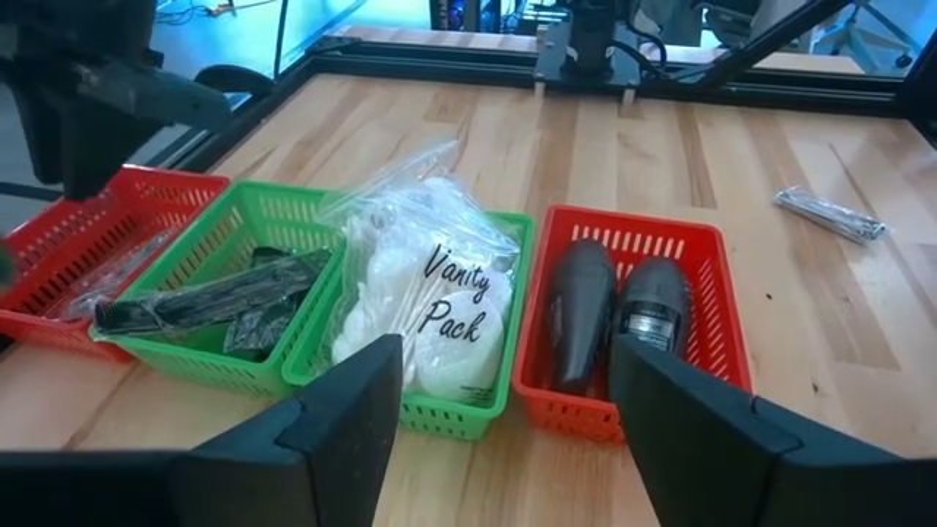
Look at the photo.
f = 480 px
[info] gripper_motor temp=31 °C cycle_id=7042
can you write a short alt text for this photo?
a robot gripper reaches toward red and green plastic baskets of items on a wooden table.
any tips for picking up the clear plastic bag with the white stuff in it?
pinch the loose plastic at the top and lift gently so the bag doesn't tear.
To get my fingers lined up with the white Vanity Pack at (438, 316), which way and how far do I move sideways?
27 mm to the left, more or less.
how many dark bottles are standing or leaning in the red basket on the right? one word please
two
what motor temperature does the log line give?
31 °C
